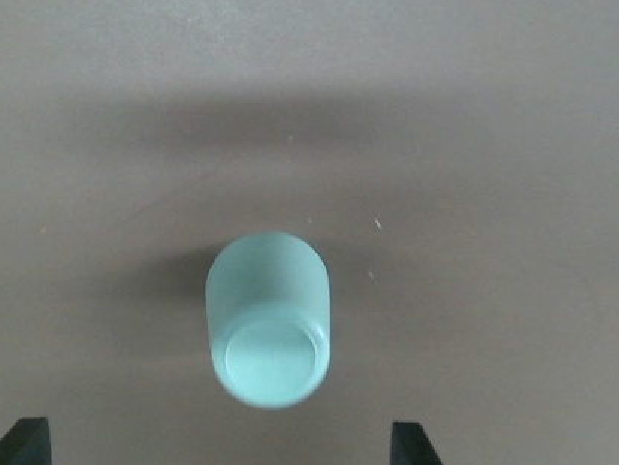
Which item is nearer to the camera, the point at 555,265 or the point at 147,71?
the point at 147,71

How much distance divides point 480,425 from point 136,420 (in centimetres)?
22.5

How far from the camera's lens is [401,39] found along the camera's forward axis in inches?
12.31

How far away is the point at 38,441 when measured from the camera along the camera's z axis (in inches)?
5.41

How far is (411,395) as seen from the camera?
14.93 inches

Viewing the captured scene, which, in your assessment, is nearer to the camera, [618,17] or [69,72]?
[69,72]

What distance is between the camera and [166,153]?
0.318 m

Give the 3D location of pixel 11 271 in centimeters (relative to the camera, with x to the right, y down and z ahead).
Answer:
(-17.7, 2.3, 33.0)

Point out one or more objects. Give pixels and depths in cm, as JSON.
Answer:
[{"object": "cup", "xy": [268, 320], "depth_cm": 26.4}]

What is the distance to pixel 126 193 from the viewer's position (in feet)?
1.059

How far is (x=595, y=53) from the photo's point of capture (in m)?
0.325

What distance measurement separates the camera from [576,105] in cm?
33.3

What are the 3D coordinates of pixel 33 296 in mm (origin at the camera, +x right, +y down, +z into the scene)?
(-166, 39, 336)

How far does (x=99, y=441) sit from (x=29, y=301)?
106 millimetres

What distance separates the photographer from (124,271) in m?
0.337

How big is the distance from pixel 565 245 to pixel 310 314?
17.8cm

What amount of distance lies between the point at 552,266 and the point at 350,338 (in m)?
0.129
